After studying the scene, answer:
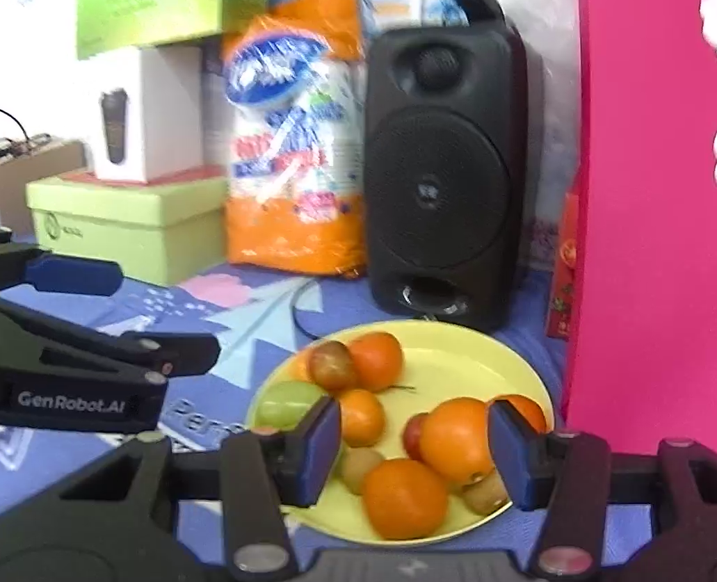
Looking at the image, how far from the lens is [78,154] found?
718mm

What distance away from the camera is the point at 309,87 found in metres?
0.45

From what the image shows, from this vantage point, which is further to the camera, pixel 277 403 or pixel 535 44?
pixel 535 44

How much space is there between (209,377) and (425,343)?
162 millimetres

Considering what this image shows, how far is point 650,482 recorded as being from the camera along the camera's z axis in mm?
78

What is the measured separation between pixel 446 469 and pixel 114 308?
360mm

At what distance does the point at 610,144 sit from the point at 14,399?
28.2 centimetres

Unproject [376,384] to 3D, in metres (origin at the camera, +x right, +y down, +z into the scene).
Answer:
(0.011, 0.060, 0.329)

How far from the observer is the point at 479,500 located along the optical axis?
0.24 meters

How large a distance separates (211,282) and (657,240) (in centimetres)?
39.7

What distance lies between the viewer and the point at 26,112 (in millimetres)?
782

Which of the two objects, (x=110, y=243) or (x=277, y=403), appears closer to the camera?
(x=277, y=403)

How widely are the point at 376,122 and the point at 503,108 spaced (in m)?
0.10

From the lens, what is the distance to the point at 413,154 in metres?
0.36

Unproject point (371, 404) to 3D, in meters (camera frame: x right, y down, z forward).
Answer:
(0.007, 0.066, 0.299)

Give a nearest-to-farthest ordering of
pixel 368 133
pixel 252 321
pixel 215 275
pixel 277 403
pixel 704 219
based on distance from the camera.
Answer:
pixel 704 219, pixel 277 403, pixel 368 133, pixel 252 321, pixel 215 275

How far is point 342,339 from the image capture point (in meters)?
0.38

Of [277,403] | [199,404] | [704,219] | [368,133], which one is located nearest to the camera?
[704,219]

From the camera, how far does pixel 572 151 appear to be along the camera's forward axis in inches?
16.93

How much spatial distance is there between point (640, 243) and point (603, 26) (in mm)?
133

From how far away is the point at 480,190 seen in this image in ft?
1.14

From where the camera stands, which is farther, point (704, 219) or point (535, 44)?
point (535, 44)

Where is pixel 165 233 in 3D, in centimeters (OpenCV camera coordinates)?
(-18.4, -5.3, 46.7)
